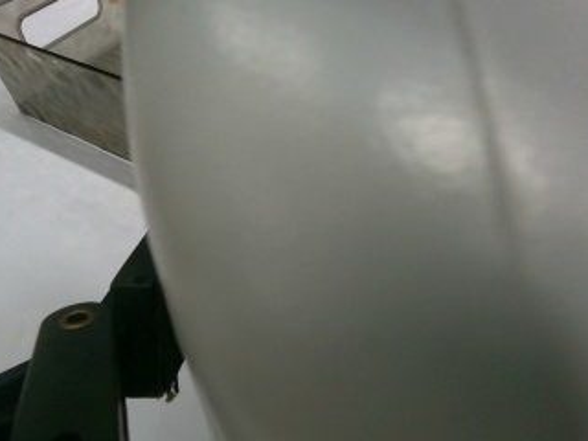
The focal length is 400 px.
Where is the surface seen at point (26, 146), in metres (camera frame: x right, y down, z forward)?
(-0.204, -0.057, 0.288)

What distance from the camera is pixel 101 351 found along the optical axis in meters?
0.062

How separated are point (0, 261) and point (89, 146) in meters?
0.106

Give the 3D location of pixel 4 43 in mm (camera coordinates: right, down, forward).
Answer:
(-189, -116, 245)

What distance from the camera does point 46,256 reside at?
9.23 inches

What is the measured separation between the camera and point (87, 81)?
236 mm

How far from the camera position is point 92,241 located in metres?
0.244

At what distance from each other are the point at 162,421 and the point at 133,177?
0.166 m

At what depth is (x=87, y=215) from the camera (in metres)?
0.255

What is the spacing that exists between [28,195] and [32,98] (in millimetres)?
79

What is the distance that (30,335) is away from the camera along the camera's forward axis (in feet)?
0.673

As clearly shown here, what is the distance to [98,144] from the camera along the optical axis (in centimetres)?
28.7

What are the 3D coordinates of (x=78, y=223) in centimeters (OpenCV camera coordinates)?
(-14.2, 0.2, 25.1)

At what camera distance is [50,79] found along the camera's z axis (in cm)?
25.3

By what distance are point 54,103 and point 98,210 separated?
8.9cm

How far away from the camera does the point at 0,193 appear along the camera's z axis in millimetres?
259
